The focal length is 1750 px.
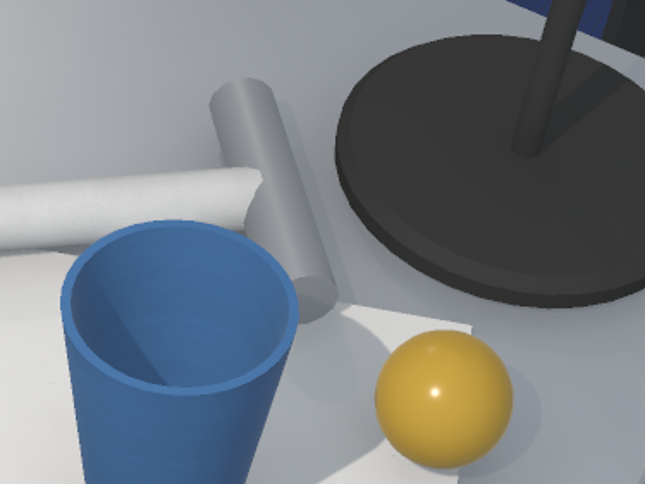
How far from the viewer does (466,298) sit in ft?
2.239

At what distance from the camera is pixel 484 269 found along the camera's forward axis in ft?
2.202

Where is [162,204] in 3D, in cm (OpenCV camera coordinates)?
(-6.0, -1.4, 66.3)

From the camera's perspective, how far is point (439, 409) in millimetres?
586

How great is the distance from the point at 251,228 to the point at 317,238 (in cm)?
2.6

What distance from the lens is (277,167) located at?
67.8cm

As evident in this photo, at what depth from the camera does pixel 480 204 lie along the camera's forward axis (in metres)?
0.695

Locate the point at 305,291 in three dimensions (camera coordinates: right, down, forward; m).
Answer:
(-0.006, 0.018, 0.646)

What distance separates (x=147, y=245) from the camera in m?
0.549

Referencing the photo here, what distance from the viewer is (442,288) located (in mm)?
685

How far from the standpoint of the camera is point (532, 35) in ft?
2.639

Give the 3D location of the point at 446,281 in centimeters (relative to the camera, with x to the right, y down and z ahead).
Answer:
(4.8, 1.5, 67.8)

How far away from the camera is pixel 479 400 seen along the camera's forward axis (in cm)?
58.8
